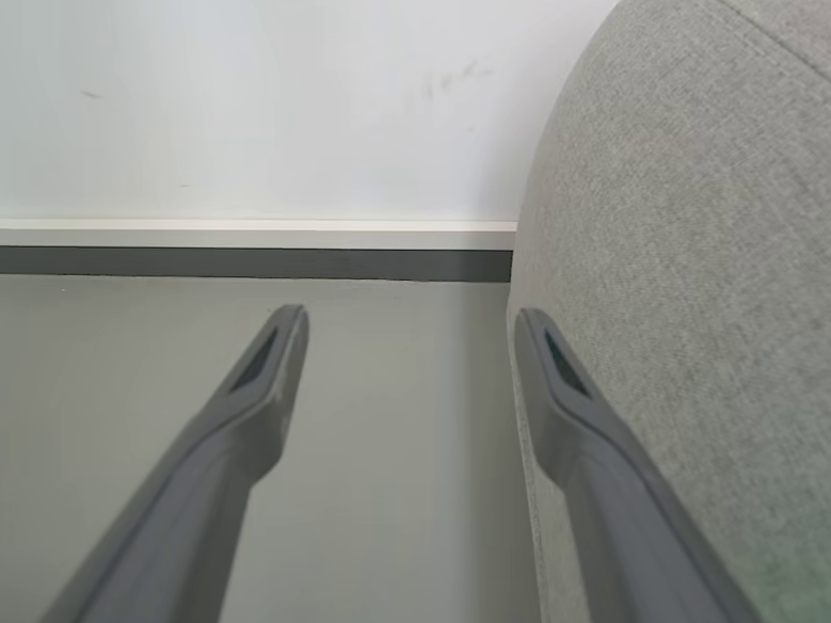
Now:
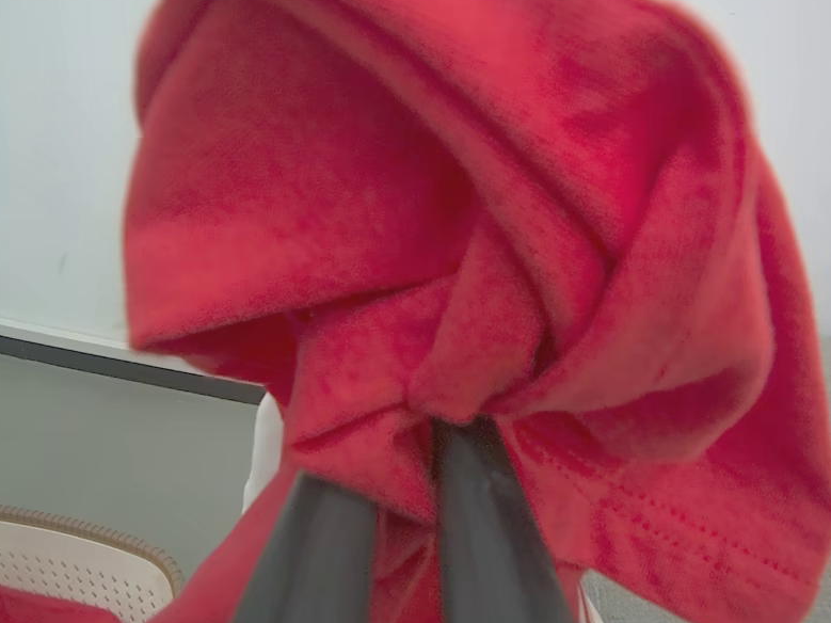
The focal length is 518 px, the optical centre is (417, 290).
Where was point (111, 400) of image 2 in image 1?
out of view
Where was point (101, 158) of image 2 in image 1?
out of view
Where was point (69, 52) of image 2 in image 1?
out of view
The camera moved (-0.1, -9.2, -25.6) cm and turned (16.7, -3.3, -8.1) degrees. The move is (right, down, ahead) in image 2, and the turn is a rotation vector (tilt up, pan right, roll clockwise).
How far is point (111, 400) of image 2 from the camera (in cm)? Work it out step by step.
Same point in image 1: out of view, so can't triangulate
Depth ~ 77.6 cm
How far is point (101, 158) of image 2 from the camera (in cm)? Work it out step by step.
Same point in image 1: out of view, so can't triangulate
Depth ~ 64.2 cm
